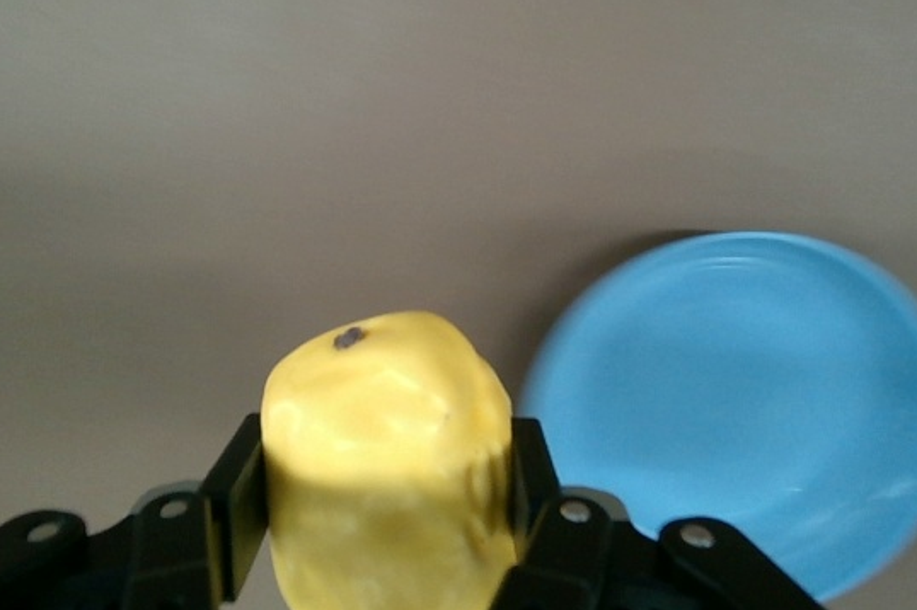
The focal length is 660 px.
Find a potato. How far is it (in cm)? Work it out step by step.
Location: (386, 455)
Edges: (265, 480), (512, 458)
Span in pixels = √((512 - 265)² + (480 - 458)²) = 248 px
Real span ≈ 5.3 cm
Depth = focal length × real span / span in pixels = 660 × 5.3 / 248 = 14.1 cm
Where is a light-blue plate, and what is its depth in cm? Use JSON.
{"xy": [754, 396], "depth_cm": 33.0}
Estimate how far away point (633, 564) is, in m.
0.11
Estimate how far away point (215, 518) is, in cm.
12.1
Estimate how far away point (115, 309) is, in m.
0.35
